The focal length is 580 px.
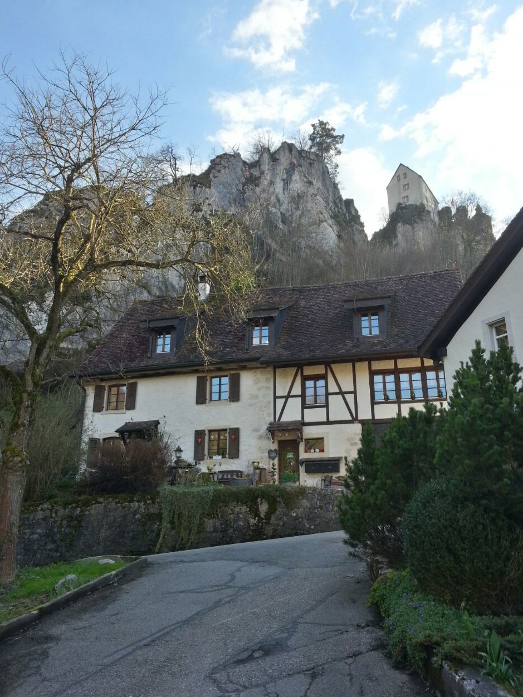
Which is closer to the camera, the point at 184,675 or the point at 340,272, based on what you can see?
the point at 184,675

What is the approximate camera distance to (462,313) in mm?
13819

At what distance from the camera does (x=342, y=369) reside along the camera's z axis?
21.0 metres

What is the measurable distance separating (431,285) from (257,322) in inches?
289

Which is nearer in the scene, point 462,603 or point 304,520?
point 462,603

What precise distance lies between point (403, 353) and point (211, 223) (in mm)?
10948

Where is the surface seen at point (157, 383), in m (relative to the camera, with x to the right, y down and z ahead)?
(-4.06, 1.38, 22.87)

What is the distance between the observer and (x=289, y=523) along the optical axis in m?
15.4

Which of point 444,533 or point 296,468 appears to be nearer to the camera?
point 444,533

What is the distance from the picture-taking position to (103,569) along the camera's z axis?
1008 centimetres

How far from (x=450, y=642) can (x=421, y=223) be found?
5949 centimetres

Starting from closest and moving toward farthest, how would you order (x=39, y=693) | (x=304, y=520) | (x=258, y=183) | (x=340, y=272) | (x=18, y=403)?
(x=39, y=693) < (x=18, y=403) < (x=304, y=520) < (x=340, y=272) < (x=258, y=183)

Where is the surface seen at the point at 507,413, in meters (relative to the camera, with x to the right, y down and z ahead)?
(2.34, 0.62, 5.54)

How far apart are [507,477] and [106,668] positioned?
13.7 feet

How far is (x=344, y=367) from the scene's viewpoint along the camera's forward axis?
21.0 meters

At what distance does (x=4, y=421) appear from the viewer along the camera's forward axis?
1822 centimetres

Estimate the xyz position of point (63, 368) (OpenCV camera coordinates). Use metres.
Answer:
(-9.73, 1.00, 28.77)

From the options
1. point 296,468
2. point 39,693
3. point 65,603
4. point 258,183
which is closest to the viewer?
point 39,693

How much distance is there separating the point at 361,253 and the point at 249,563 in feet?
126

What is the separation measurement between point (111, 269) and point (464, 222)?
43.4 meters

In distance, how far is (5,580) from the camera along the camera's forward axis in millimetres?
8792

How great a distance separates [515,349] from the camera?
39.6ft

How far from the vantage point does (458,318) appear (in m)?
14.0
